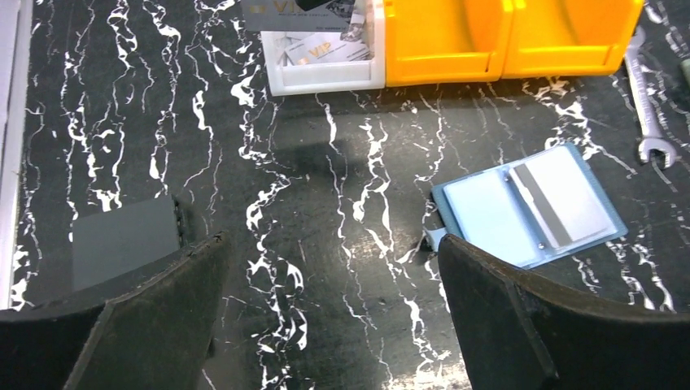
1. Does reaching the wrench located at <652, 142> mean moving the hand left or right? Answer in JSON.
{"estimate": "right"}
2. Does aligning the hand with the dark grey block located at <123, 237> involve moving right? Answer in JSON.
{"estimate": false}
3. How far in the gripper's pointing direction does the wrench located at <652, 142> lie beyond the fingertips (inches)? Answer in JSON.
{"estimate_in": 7.5}
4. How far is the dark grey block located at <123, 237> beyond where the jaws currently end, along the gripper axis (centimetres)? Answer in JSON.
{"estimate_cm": 10.1}
